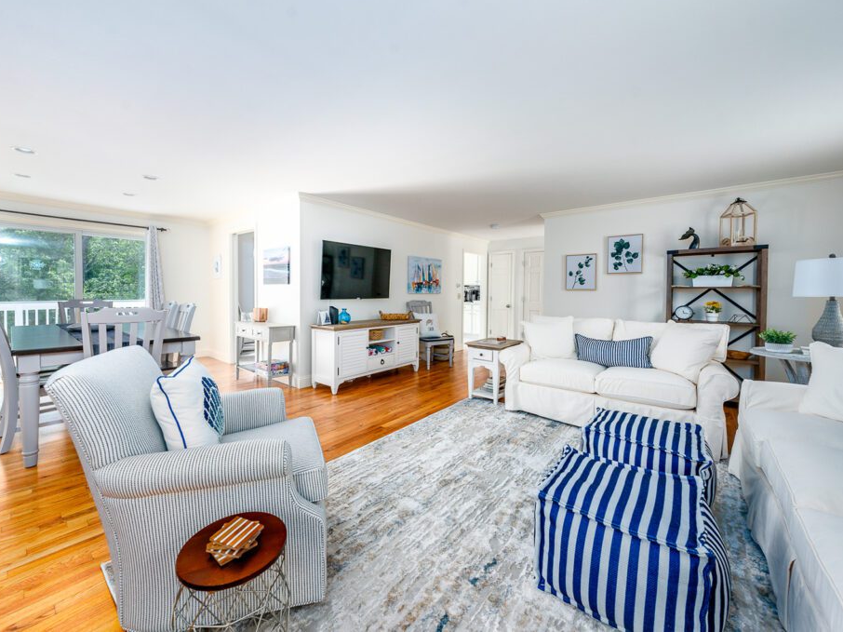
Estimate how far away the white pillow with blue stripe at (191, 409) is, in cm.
138.5
